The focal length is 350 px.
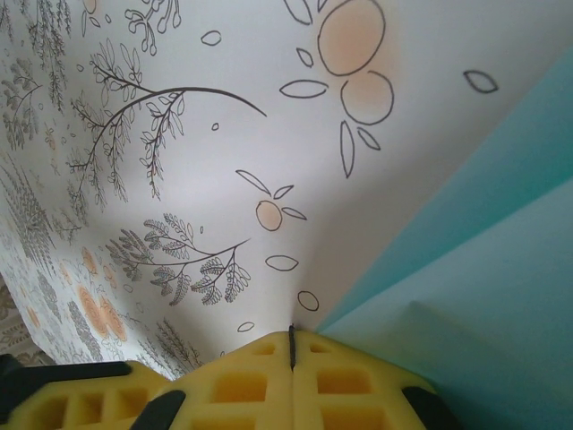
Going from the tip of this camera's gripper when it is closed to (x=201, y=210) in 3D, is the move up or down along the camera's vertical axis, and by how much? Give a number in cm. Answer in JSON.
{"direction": "up", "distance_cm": 3.7}

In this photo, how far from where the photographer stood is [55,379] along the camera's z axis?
11.7cm

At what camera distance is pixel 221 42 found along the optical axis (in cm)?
7.6

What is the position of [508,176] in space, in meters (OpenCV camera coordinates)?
(0.030, -0.005, 0.047)

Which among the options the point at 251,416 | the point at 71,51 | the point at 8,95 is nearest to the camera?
the point at 251,416

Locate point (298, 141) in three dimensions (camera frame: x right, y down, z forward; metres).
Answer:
(0.002, -0.015, 0.071)

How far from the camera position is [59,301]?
0.311 meters

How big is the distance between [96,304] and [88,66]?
0.530 feet

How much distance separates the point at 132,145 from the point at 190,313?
0.212 feet

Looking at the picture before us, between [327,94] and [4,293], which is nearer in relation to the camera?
[327,94]

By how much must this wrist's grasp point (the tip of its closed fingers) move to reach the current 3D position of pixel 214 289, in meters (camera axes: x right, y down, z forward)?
(-0.026, -0.011, 0.021)

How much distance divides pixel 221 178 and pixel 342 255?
39 millimetres

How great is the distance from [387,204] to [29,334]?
0.821 meters

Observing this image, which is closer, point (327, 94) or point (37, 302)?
point (327, 94)

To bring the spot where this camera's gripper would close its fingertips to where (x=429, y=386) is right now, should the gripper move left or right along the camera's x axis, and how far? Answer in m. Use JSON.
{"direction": "right", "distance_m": 0.024}

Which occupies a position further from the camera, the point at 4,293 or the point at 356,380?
the point at 4,293

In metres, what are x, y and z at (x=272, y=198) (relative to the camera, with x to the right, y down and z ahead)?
(-0.004, -0.004, 0.081)

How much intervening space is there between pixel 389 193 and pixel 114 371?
119 millimetres

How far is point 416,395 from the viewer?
0.060 metres

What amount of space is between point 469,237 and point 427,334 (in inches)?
0.82

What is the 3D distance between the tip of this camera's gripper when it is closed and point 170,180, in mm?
62

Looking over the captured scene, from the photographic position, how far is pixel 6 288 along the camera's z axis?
64.7 centimetres

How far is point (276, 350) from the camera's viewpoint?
78 mm

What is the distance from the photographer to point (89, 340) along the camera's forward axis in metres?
0.280

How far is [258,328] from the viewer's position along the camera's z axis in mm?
104

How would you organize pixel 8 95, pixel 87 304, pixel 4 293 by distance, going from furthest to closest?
pixel 4 293, pixel 87 304, pixel 8 95

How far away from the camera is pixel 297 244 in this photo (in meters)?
0.081
